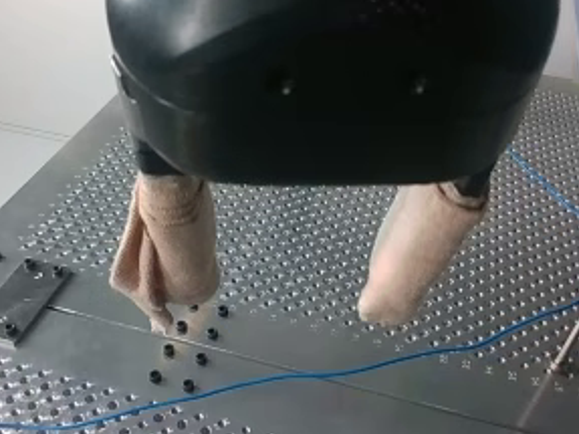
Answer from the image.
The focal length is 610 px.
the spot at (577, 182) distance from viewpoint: 31.7 inches
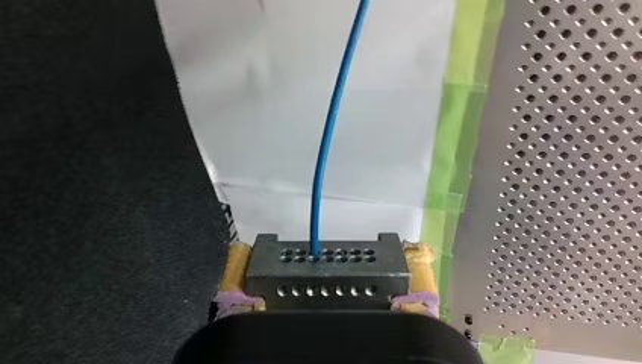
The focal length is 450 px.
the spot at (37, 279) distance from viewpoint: 14.9 inches
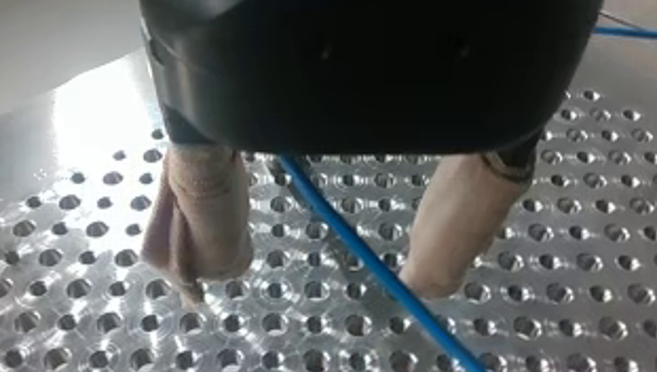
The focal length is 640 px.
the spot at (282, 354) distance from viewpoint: 8.2 inches
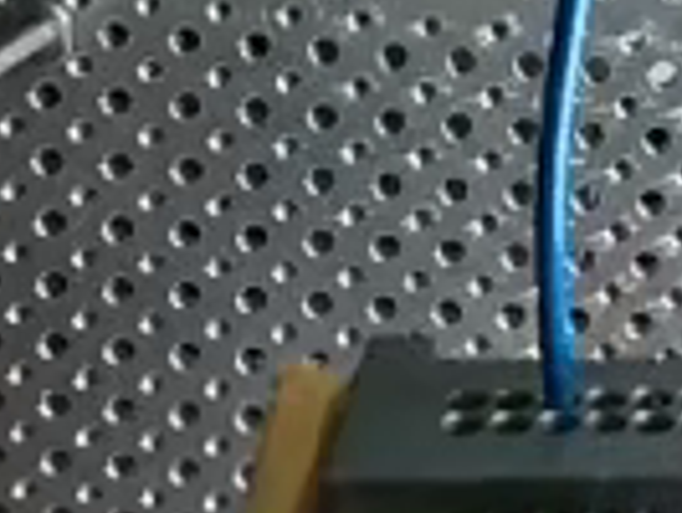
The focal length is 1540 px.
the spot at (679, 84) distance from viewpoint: 17.6 inches
